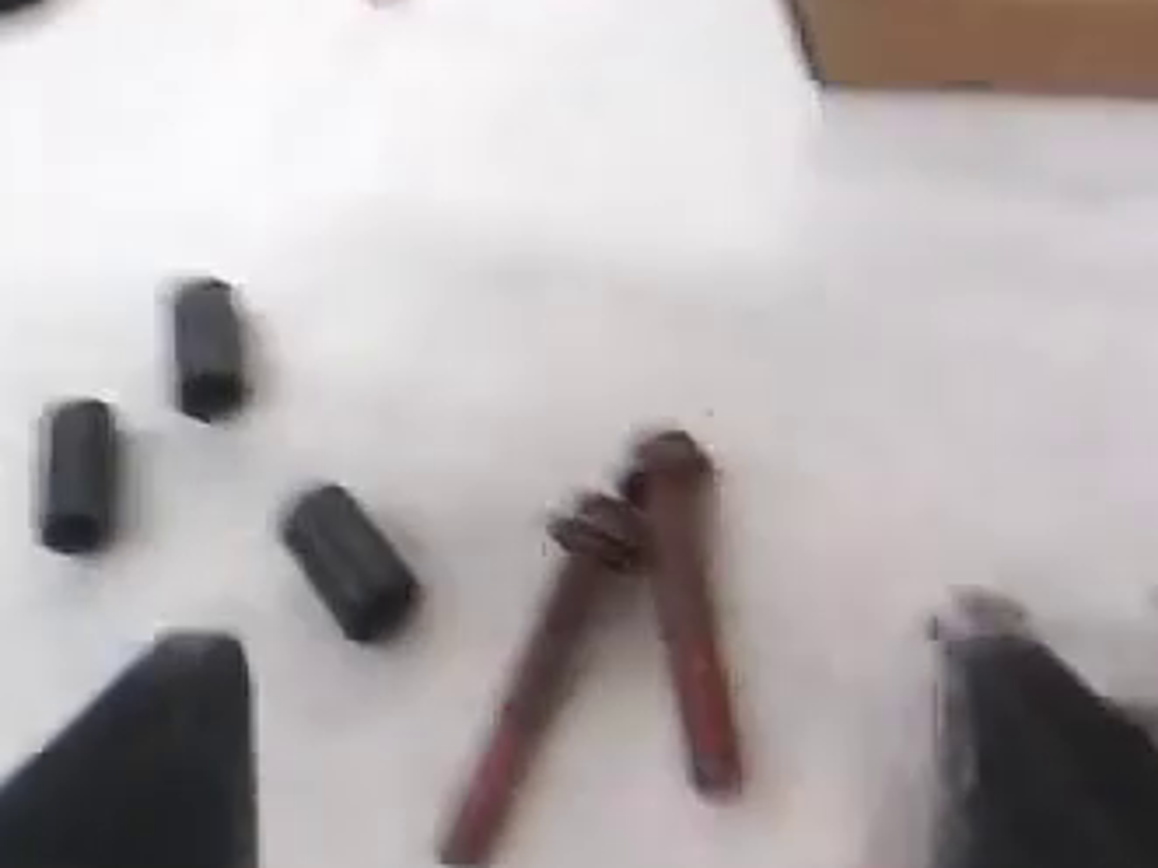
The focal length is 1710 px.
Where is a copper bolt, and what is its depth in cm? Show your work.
Position in the image: (596, 537)
Opposite edges: (441, 854), (616, 499)
Size in the image = sqrt((616 - 441)**2 + (854 - 499)**2) = 396 px
True size ~ 7.3 cm
Distance from the camera = focal length * true size / size in the image = 1710 * 7.3 / 396 = 31.5 cm
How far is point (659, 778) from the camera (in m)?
0.30
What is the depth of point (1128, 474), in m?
0.32
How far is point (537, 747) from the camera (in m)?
0.32
